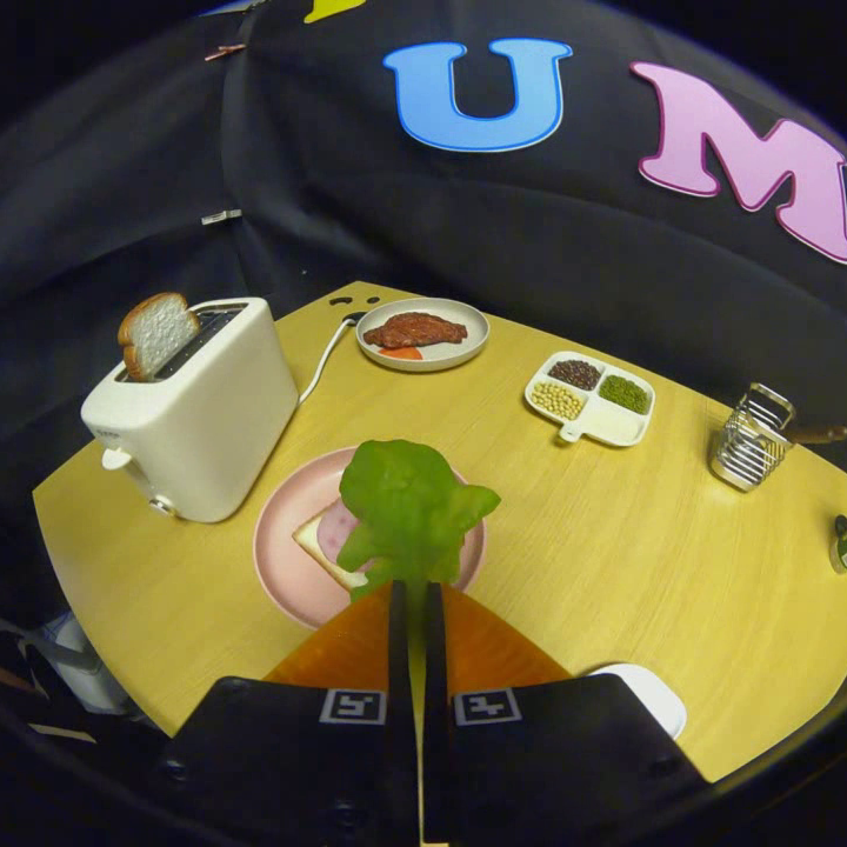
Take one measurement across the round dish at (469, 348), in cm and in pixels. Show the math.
Real size ~ 20.2 cm
Edge pixels: (358, 340), (490, 330)
Size in the image = sqrt((490 - 358)**2 + (340 - 330)**2) = 132 px
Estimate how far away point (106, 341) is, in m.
0.645
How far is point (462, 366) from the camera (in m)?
0.526
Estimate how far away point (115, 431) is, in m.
0.238
